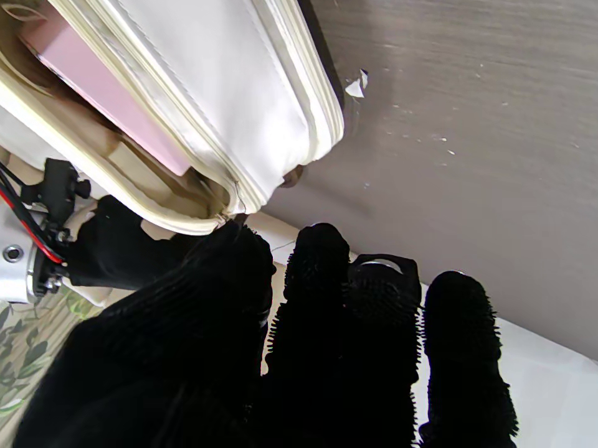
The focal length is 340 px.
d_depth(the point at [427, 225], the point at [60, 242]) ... 10.4 centimetres
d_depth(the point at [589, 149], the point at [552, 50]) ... 3.3 centimetres
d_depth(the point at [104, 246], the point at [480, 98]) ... 5.9 centimetres
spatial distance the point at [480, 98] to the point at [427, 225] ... 18.6 centimetres
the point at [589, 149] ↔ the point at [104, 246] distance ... 30.8 centimetres
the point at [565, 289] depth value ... 32.8 centimetres
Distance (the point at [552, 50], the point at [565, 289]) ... 26.2 centimetres
